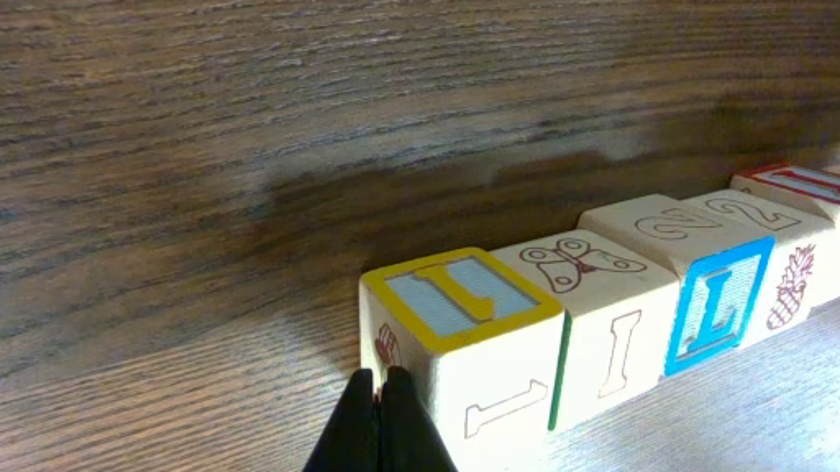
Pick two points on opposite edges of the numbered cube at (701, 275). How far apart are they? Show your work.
Real size ≈ 4.1 cm
Edges: (655, 196), (739, 340)
Size in the image = √((739 - 655)² + (340 - 196)²) = 167 px
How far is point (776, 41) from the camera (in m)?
0.147
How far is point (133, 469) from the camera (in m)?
0.102
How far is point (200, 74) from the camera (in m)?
0.084
